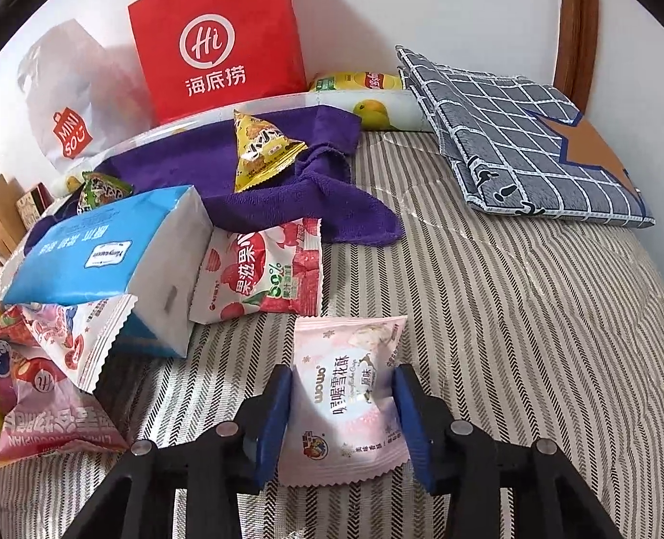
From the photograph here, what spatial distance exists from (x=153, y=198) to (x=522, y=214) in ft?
0.788

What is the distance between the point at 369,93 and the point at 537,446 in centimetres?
36.8

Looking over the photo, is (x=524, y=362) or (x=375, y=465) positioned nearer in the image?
(x=375, y=465)

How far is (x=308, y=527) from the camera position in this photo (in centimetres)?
7.8

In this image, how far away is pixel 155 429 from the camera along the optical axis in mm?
106

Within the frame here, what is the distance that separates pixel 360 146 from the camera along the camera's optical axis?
0.300 metres

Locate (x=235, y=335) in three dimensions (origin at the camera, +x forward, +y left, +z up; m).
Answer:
(0.143, 0.050, -0.033)

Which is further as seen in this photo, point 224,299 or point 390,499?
point 224,299

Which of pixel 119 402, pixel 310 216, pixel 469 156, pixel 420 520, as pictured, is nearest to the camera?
pixel 420 520

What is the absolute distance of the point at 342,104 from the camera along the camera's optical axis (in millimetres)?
310

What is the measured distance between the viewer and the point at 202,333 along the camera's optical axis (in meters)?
0.145

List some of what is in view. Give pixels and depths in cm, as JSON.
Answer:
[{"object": "folded checked cloth", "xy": [529, 137], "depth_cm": 23.7}, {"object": "pale pink snack packet", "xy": [346, 397], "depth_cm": 9.9}, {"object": "red-and-white fruit packet", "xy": [260, 272], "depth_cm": 14.8}]

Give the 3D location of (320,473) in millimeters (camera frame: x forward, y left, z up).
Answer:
(91, 5, -75)

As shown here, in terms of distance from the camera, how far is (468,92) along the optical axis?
0.298 m

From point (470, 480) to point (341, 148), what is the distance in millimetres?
255

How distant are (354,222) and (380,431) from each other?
12.3 cm

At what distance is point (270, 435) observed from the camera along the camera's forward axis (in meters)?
0.076

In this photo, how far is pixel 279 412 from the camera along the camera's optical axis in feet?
0.293
